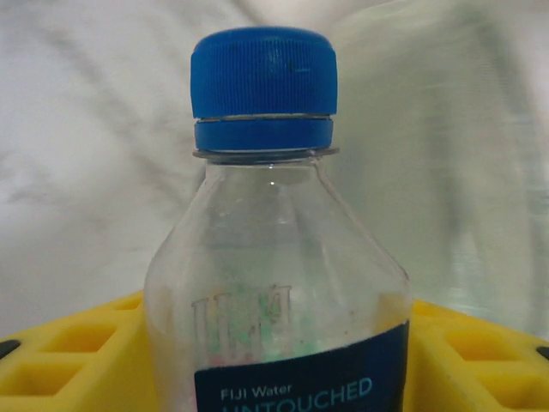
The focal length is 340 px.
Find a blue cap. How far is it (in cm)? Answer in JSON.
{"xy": [254, 72], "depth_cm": 6.6}
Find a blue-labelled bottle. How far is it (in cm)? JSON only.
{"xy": [277, 305], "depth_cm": 6.2}
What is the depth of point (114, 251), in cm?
31.6
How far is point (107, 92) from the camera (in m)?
0.331
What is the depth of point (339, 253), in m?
0.069
